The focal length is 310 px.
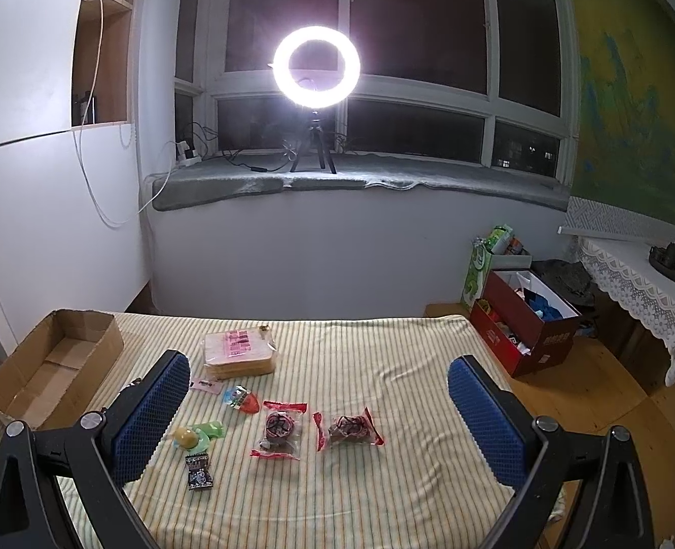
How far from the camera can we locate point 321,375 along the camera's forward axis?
45.3cm

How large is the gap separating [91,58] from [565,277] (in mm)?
1781

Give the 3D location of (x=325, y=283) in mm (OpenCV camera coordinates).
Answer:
(-38, 29, 1034)

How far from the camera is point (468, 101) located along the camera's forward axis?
1.474 metres

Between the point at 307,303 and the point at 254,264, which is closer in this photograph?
the point at 254,264

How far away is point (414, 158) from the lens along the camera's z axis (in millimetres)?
1608

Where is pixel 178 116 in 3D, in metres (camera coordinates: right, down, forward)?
(-0.710, -0.717, 1.156)

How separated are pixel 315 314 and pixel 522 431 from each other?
1034 mm

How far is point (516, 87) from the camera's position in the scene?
143.9 centimetres

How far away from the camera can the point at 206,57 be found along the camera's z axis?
4.042 ft

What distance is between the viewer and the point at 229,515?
0.237 metres

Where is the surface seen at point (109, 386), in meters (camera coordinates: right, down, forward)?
(-0.344, 0.177, 0.362)

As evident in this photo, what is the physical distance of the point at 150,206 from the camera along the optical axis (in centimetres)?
84.5

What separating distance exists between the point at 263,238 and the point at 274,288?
0.180 metres

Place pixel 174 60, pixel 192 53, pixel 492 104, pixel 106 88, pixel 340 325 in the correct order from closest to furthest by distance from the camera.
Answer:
1. pixel 340 325
2. pixel 106 88
3. pixel 174 60
4. pixel 192 53
5. pixel 492 104

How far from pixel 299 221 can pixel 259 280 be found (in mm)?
242

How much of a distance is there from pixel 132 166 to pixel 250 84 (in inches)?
35.25

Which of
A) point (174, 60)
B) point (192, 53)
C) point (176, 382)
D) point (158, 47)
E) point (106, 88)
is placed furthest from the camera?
point (192, 53)

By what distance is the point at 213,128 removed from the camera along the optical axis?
143.2 cm

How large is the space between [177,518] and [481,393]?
0.328 metres

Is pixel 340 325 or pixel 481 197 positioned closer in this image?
pixel 340 325

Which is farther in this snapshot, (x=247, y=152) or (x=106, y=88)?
(x=247, y=152)

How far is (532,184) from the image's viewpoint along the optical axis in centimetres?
131.8
